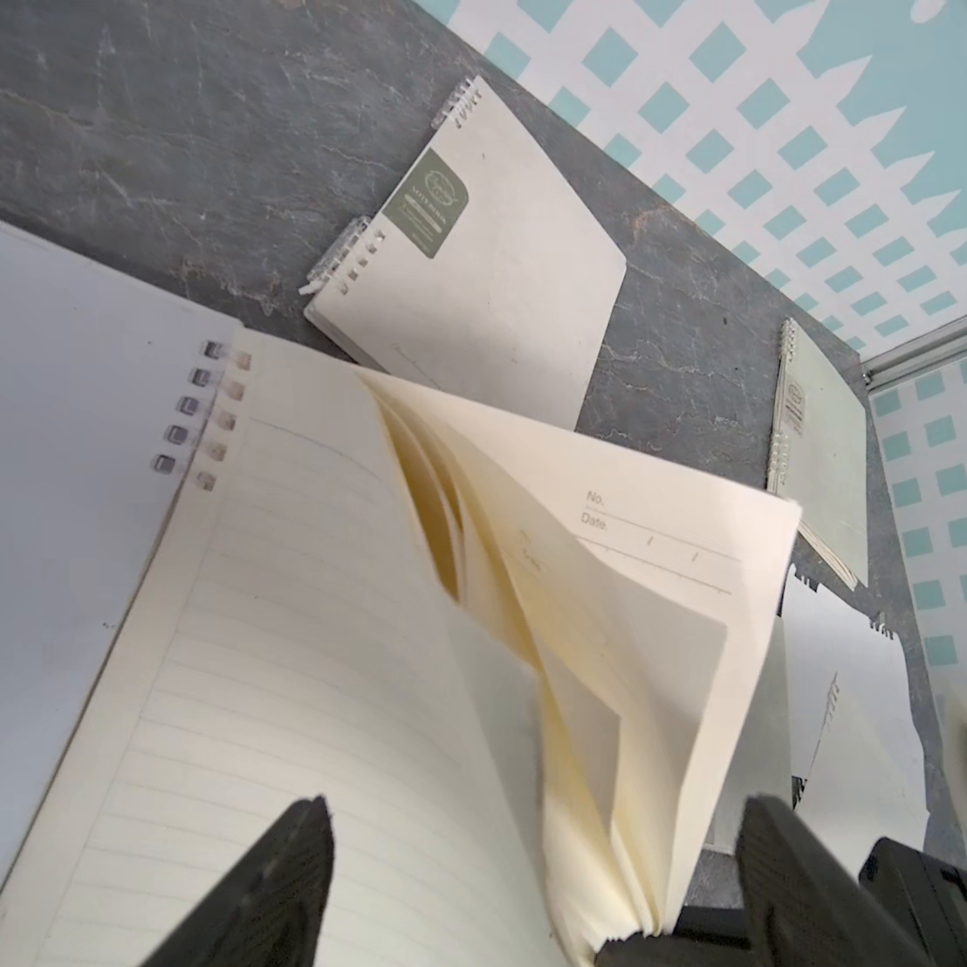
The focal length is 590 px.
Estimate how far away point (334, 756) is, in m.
0.22
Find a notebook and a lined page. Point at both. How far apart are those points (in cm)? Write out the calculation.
Notebook: pixel (461, 292), depth ≈ 31.7 cm
Lined page: pixel (281, 685), depth ≈ 21.5 cm
Difference in the image plane ≈ 17.9 cm
Depth difference = 31.7 − 21.5 = 10.2 cm
Total distance = √(difference in the image plane² + depth difference²) = √(17.9² + 10.2²) = 20.6 cm
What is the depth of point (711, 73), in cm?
43.9
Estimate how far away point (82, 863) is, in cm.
16.9
